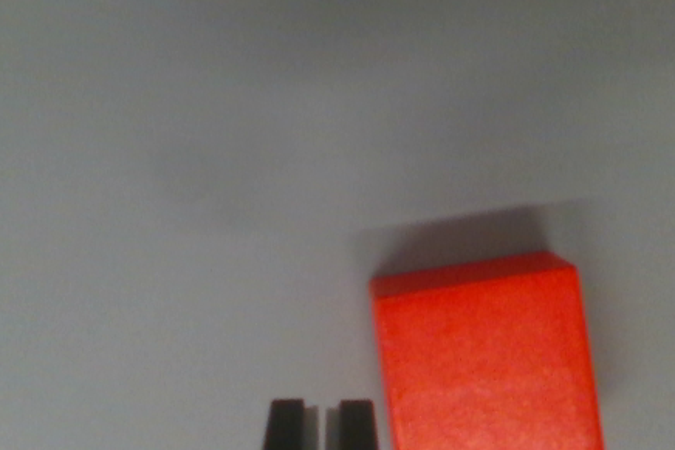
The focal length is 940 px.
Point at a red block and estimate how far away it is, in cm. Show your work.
Position in the image: (485, 365)
Edge pixels: (385, 385), (590, 356)
Size in pixels = sqrt((590 - 385)^2 + (385 - 356)^2) = 207 px
Real size ≈ 4.4 cm
Distance from the camera = focal length * real size / size in pixels = 940 * 4.4 / 207 = 20.0 cm
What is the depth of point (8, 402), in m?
0.22
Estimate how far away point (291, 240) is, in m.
0.22
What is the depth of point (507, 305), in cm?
20.0
